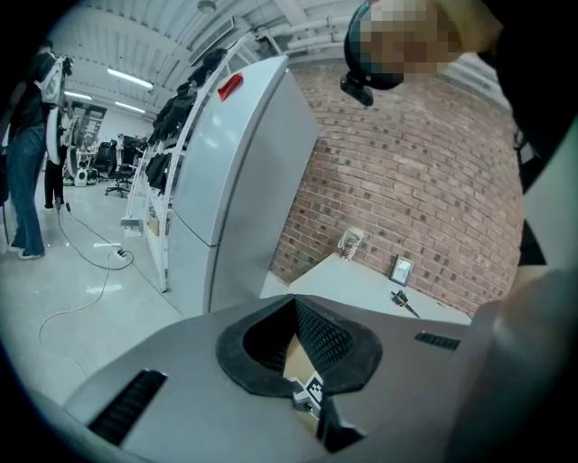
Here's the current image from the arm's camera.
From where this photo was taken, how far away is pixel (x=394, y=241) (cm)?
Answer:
67.4
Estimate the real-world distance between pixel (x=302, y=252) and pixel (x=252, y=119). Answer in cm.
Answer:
80.0
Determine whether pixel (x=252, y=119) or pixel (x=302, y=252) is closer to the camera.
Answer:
pixel (x=252, y=119)
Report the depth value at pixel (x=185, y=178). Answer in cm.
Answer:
56.7
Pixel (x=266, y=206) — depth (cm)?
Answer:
67.8
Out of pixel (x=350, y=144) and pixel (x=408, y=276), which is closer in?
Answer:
pixel (x=408, y=276)
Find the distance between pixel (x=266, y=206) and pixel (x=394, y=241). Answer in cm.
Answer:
73.6
